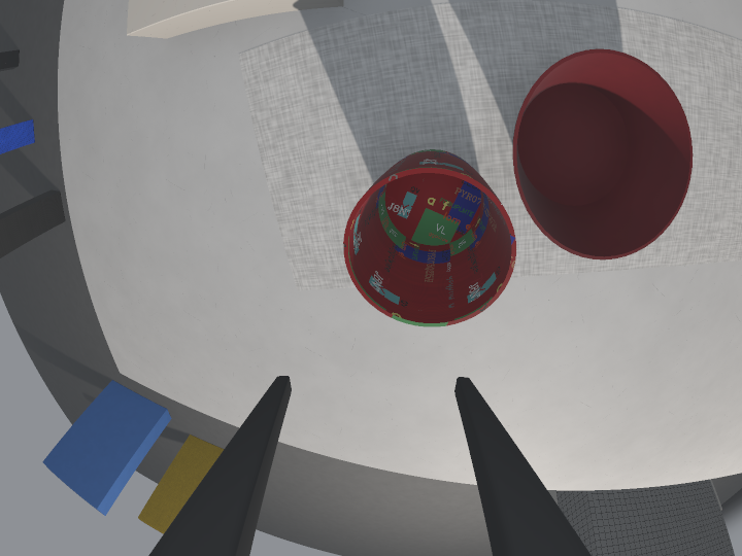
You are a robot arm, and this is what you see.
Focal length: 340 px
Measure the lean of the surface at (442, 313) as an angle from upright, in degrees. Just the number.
0
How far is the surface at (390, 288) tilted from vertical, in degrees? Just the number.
1
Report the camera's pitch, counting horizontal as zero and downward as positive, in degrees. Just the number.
59
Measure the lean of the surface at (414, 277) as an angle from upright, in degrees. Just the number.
2
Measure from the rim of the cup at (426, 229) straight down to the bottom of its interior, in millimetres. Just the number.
103
